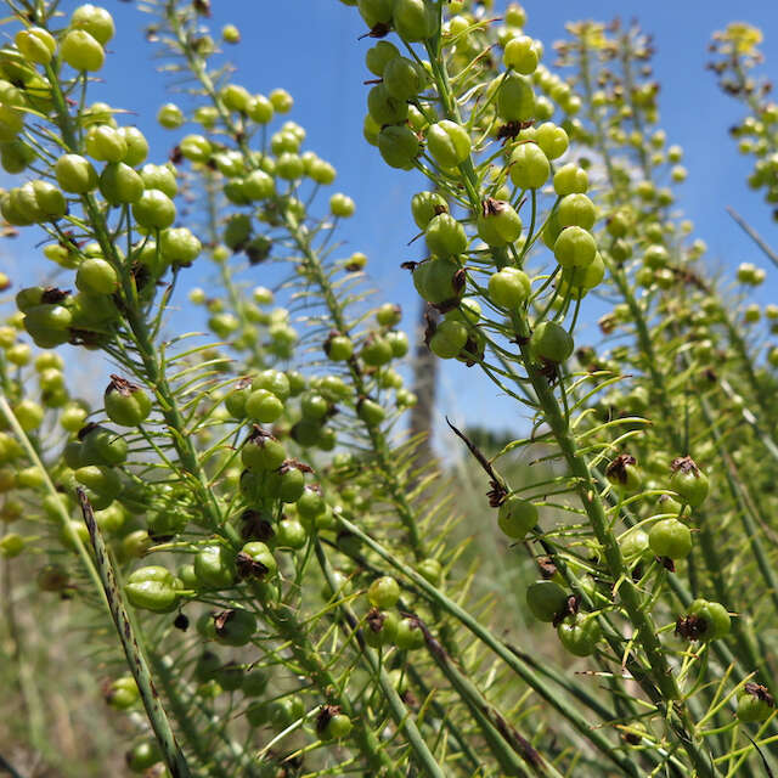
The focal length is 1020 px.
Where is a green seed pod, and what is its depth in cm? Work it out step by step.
Location: (153, 588)
Opposite edges: (125, 584), (179, 595)
Span in pixels = √((179 - 125)² + (595 - 584)²) = 55 px
Real span ≈ 1.1 cm
Depth = focal length · real span / span in pixels = 1020 · 1.1 / 55 = 20.4 cm
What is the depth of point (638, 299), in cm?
28.7
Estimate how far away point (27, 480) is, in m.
0.252
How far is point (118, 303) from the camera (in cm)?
21.3
